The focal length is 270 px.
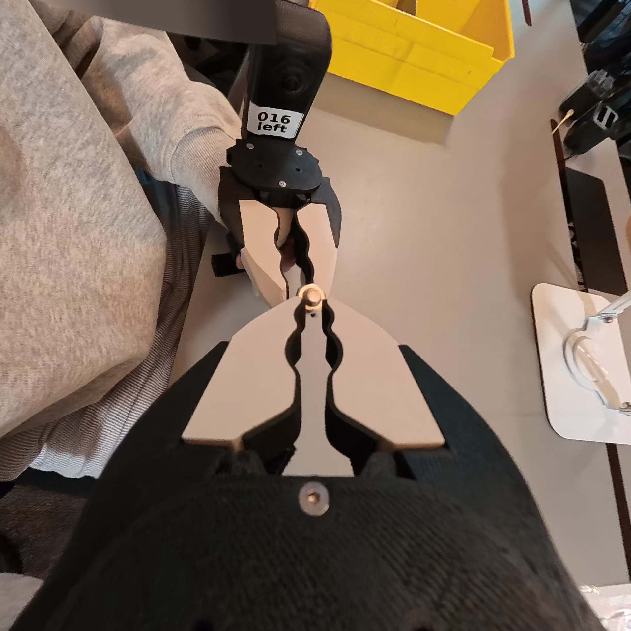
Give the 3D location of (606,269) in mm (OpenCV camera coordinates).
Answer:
(525, -84, 477)

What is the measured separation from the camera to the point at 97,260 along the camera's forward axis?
0.216m

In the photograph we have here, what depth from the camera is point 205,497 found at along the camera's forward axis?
5.0 cm

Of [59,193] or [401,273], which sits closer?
[59,193]

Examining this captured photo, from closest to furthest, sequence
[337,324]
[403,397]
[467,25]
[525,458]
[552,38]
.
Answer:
[403,397], [337,324], [525,458], [467,25], [552,38]

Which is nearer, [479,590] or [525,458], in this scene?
[479,590]

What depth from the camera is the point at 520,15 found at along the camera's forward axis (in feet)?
2.073

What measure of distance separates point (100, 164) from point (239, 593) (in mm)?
273

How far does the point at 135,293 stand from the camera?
248 mm

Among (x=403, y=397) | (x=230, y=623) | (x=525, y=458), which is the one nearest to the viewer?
(x=230, y=623)

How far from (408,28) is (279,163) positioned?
0.341 metres

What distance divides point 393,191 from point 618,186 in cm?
54.2

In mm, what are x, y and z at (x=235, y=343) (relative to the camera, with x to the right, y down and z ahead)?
(-28, 10, 95)

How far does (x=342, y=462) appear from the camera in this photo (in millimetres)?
292

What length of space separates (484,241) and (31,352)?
0.536m

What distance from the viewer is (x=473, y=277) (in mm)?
401

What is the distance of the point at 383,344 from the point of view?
0.097m

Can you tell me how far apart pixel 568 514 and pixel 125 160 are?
629 millimetres

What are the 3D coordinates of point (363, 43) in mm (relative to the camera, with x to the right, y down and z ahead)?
(69, -389, 379)

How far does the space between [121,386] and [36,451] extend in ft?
0.332

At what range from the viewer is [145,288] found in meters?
0.259

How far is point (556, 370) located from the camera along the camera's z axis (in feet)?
1.277

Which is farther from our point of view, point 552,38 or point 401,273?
point 552,38
